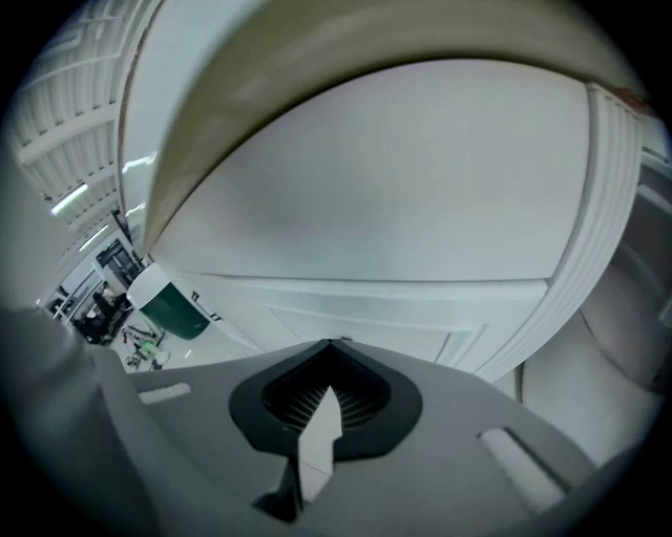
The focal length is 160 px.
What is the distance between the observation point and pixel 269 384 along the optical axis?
0.055m

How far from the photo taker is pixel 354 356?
8.3cm
